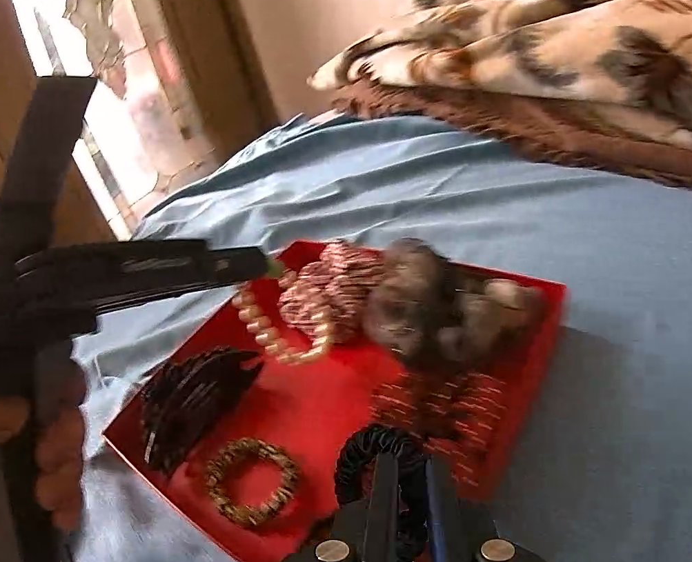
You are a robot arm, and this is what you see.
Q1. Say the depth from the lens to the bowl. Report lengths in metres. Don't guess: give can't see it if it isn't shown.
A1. can't see it

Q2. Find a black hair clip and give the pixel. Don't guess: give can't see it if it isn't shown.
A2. (191, 398)

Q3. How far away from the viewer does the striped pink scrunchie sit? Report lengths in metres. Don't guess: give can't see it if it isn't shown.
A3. 0.308 m.

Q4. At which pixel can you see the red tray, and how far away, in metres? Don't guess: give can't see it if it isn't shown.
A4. (532, 349), 0.221 m

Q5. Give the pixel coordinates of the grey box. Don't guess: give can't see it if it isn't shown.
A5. can't see it

